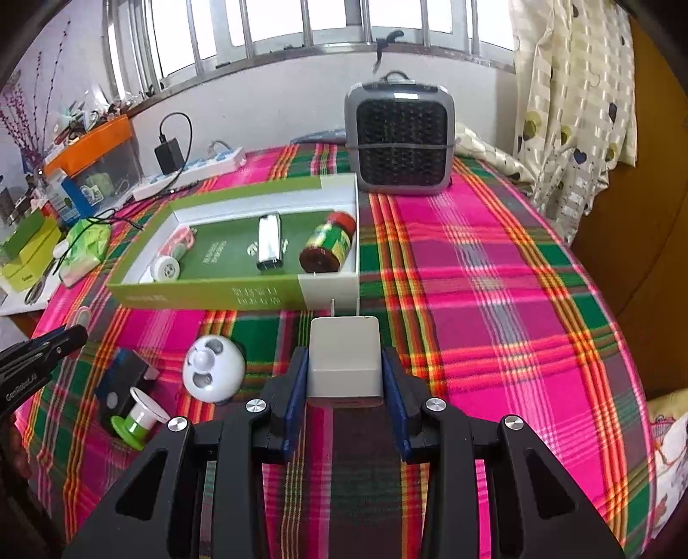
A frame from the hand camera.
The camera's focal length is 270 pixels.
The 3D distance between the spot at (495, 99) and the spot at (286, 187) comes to 64 cm.
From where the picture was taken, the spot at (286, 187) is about 26 cm away.
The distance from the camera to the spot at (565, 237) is 67 cm.
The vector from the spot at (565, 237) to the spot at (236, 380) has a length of 102 cm.
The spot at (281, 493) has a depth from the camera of 11 cm.
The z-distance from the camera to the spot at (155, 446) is 5 cm.
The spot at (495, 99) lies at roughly 47 cm from the camera.
